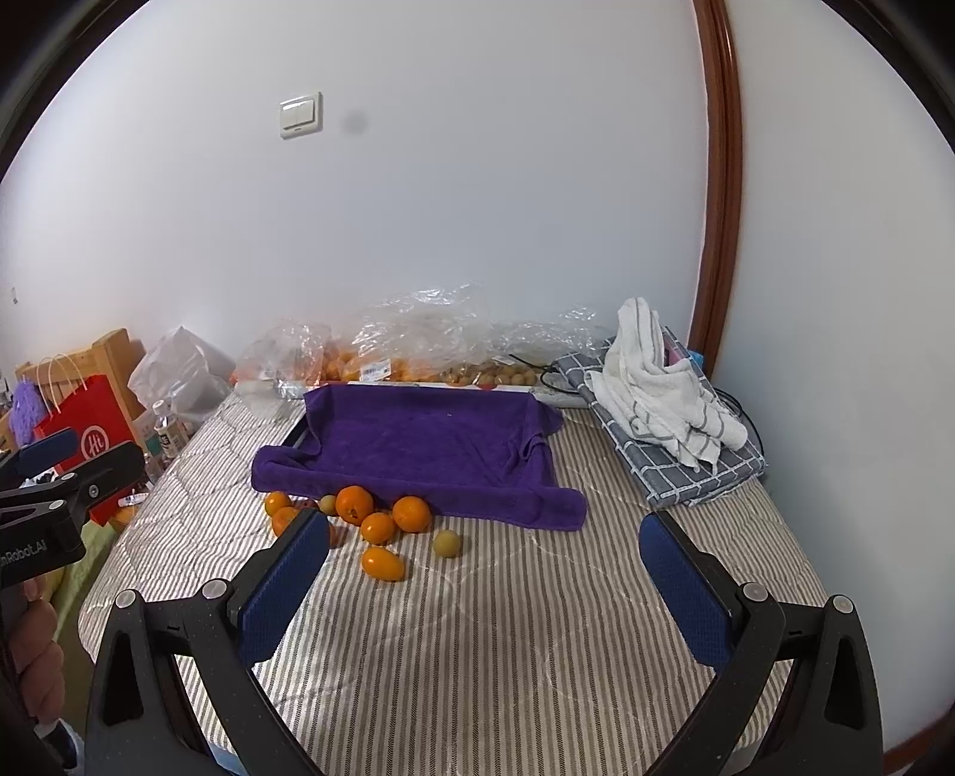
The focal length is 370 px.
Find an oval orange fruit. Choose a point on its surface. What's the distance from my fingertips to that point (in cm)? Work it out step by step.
Where the fingertips would meet: pixel (487, 507), depth ~ 12.9 cm
Oval orange fruit: pixel (412, 516), depth ~ 35.4 cm
Ahead = object depth - fingertip depth = 35.4 - 12.9 = 22.5 cm
Right of the fingertips ~ -7.4 cm
Down from the fingertips ~ 7.4 cm
Distance = sqrt(ahead**2 + right**2 + down**2) = sqrt(22.5**2 + (-7.4)**2 + 7.4**2) = 24.8 cm
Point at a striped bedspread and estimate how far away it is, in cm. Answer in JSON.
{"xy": [532, 653], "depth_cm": 25.3}
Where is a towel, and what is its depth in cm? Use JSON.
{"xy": [661, 405], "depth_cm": 43.3}
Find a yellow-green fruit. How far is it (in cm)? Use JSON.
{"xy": [446, 545], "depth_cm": 33.2}
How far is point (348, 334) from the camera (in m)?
0.651
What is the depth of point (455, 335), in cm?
61.4
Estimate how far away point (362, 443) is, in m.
0.481
